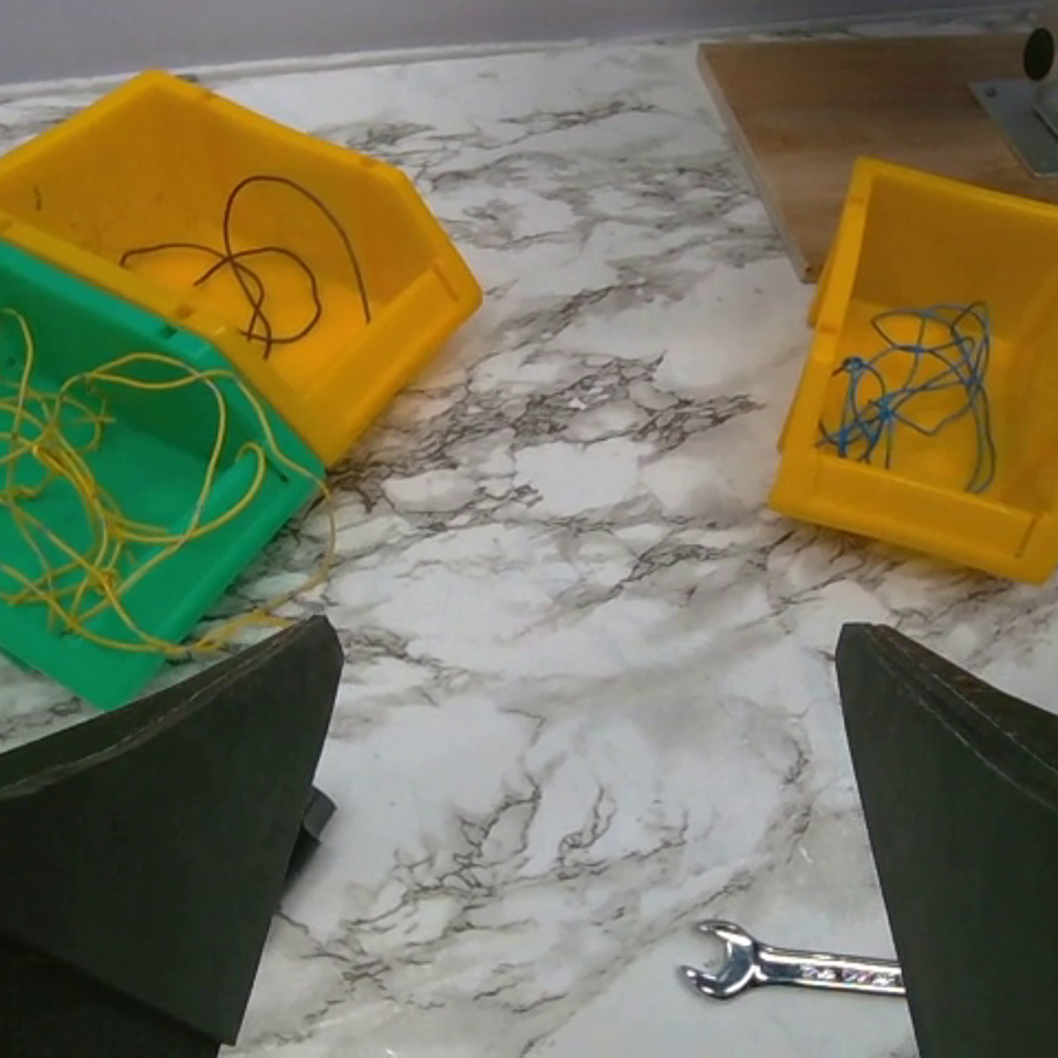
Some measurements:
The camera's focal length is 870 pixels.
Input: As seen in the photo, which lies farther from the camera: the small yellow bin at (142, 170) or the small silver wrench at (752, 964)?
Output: I'd go with the small yellow bin.
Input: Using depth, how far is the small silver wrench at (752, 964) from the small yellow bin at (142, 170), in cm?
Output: roughly 43.4 centimetres
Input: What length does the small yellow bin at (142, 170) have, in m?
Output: Somewhere around 0.185 metres.
